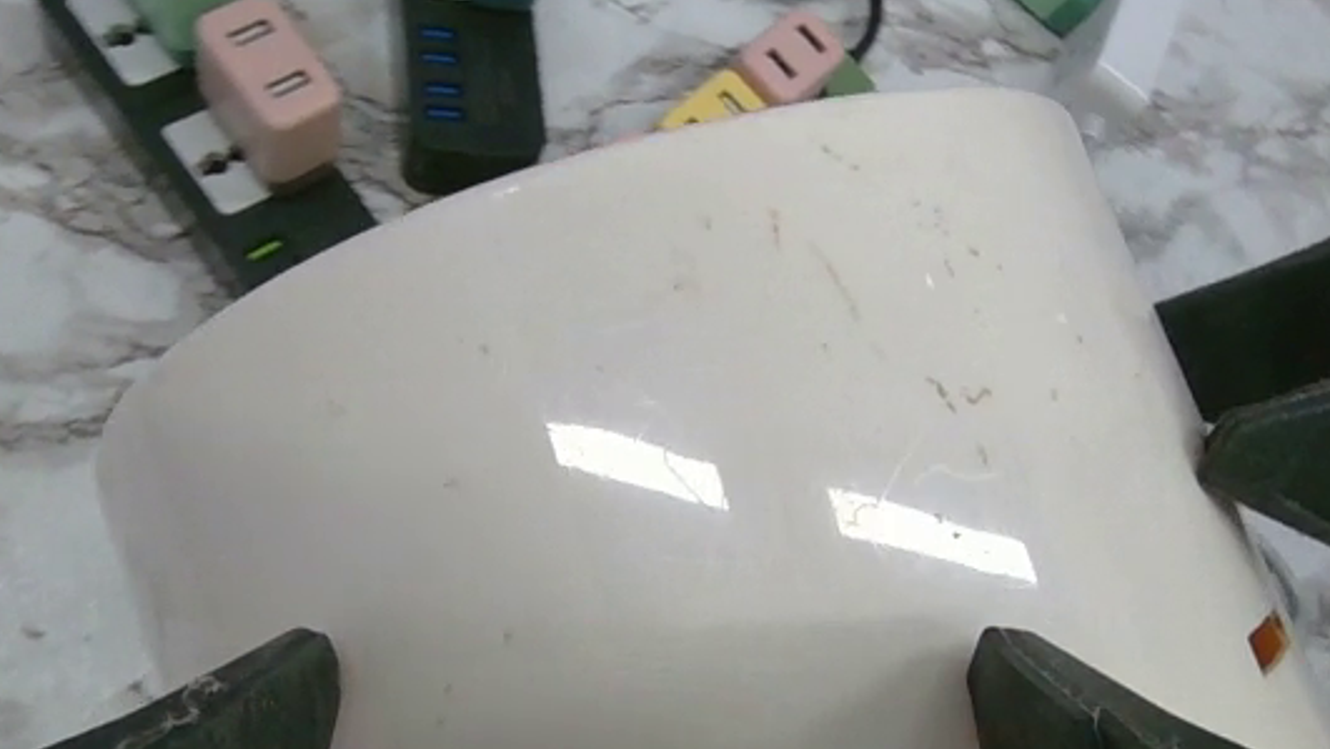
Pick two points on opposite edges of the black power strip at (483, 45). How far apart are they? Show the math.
Physical size: about 4.7 cm
Edge pixels: (405, 49), (535, 44)
Size in the image = sqrt((535 - 405)^2 + (49 - 44)^2) = 130 px
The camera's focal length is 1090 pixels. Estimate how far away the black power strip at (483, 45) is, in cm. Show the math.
Distance from the camera = focal length * physical size / size in the image = 1090 * 4.7 / 130 = 39.4 cm
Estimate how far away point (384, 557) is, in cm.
15.1
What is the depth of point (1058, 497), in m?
0.164
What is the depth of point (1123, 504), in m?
0.172
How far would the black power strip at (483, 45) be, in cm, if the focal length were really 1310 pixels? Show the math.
Distance from the camera = focal length * physical size / size in the image = 1310 * 4.7 / 130 = 47.4 cm
